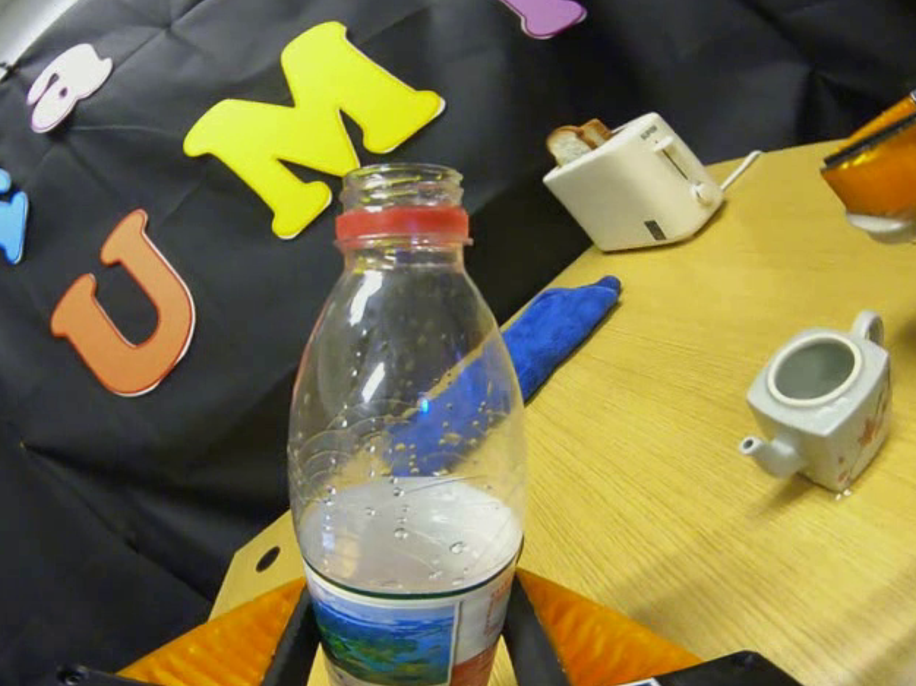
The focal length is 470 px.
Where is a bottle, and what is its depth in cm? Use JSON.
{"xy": [407, 442], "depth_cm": 10.2}
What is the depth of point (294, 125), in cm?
55.1
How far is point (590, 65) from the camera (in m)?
0.545
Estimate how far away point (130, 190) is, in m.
0.567
